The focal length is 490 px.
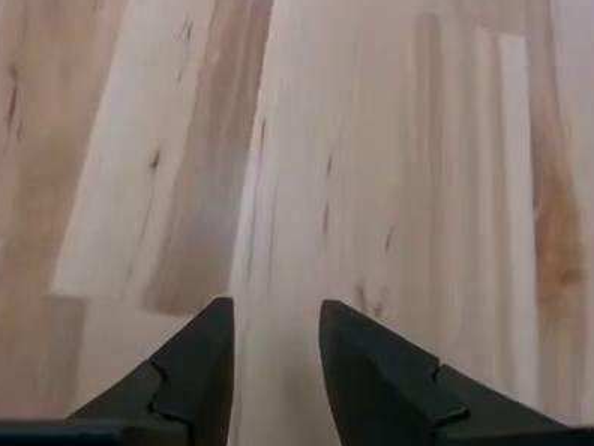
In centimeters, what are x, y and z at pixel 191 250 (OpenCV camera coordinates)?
(-2.6, 0.7, 11.6)

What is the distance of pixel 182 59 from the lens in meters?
0.132

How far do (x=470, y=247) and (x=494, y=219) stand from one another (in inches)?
0.43

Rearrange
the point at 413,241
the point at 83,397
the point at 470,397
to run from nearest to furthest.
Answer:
the point at 470,397, the point at 83,397, the point at 413,241

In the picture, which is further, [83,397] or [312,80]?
[312,80]

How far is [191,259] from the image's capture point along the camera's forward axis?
11.6 centimetres

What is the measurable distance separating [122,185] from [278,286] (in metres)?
0.046

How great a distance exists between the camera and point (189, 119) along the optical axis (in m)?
0.127

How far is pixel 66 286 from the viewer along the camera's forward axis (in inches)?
4.23

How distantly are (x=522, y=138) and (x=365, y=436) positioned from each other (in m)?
0.103

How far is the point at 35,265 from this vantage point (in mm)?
108

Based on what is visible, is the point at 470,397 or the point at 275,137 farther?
the point at 275,137

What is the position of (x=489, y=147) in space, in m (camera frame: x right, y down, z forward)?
(0.053, -0.021, 0.143)

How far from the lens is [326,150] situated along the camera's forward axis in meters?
0.132

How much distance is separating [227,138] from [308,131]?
0.022 meters

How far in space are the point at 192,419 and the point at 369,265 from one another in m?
0.075

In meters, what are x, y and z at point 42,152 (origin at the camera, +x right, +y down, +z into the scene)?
(-0.064, -0.018, 0.116)

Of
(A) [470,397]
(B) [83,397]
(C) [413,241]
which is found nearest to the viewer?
(A) [470,397]

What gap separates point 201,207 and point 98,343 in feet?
0.133

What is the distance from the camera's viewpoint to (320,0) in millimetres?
148

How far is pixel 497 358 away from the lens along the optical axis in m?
0.125

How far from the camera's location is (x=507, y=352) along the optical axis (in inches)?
4.96

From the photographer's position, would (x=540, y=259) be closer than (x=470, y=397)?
No
